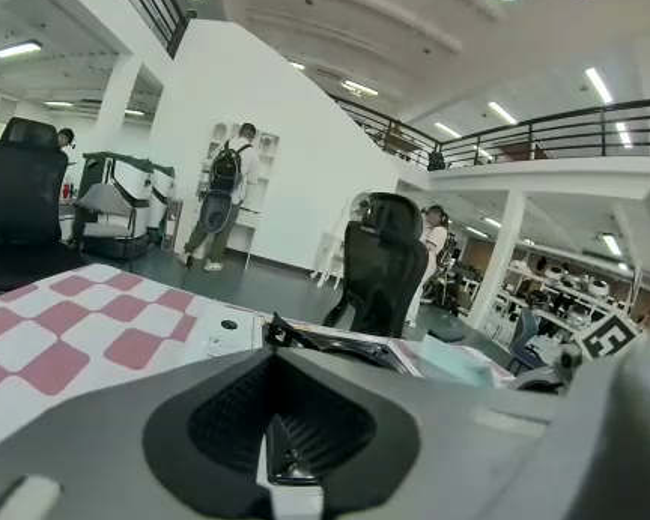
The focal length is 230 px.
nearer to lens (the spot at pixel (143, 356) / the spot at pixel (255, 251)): The spot at pixel (143, 356).
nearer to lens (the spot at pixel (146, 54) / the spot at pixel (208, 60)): The spot at pixel (146, 54).
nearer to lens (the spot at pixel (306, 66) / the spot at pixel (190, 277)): The spot at pixel (190, 277).
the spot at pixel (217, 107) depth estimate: 255cm.
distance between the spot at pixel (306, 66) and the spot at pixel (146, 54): 602cm.
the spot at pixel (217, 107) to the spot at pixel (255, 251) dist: 223cm.
